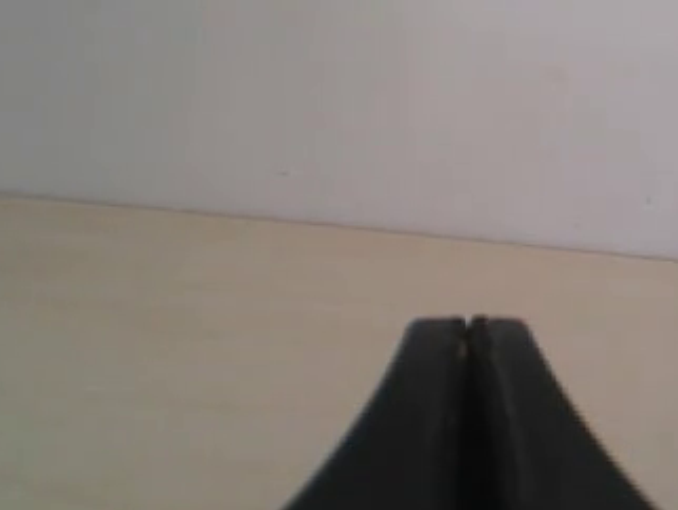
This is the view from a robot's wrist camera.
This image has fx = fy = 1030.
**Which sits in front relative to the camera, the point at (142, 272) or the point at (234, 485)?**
point at (234, 485)

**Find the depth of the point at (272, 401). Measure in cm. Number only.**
53.7

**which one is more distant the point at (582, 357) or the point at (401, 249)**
point at (401, 249)

